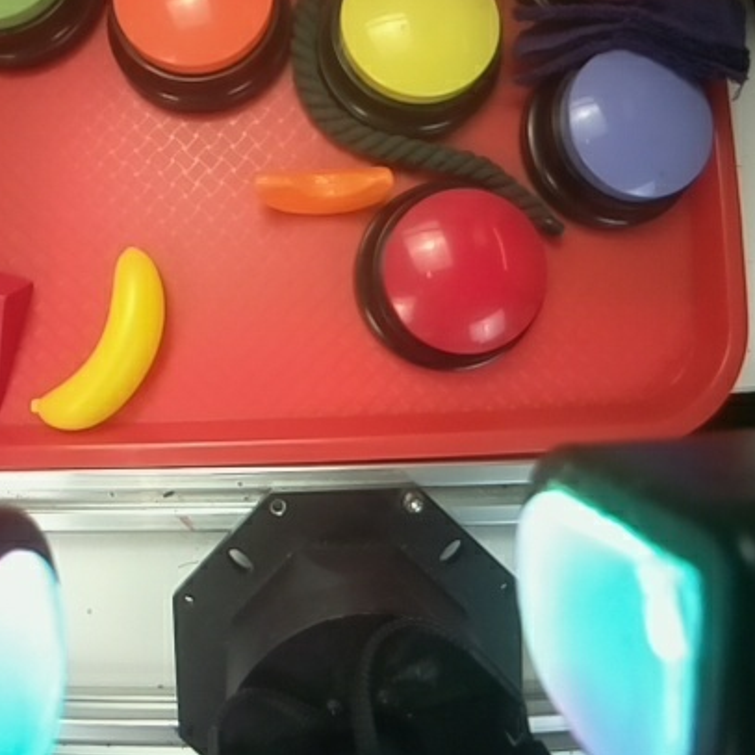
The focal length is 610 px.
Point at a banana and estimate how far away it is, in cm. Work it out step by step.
Position in the image: (114, 371)
Opposite edges: (64, 430), (159, 272)
Span in the image = √((159 - 64)² + (430 - 272)²) = 184 px
True span ≈ 8.3 cm
Distance from the camera = focal length · true span / span in the image = 610 · 8.3 / 184 = 27.5 cm
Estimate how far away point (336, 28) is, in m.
0.281
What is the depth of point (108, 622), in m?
0.283
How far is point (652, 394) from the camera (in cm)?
30.3
